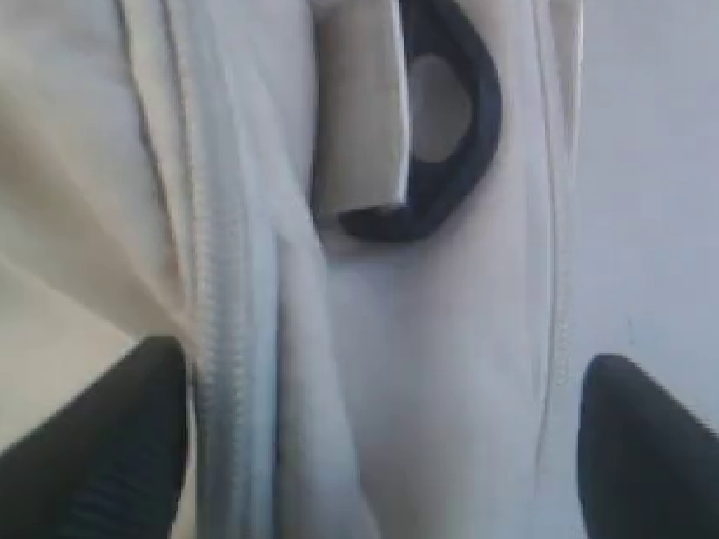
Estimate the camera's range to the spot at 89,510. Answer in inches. Approximately 3.4 inches.
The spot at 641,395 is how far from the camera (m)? I'd estimate 0.105 meters.
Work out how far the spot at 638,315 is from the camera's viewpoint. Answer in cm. It's roughly 28.2 centimeters from the lens.
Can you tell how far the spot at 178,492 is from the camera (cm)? Approximately 12.0 centimeters.
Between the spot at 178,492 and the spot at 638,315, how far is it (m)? Estimated: 0.199 meters.
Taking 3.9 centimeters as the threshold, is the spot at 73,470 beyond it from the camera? yes
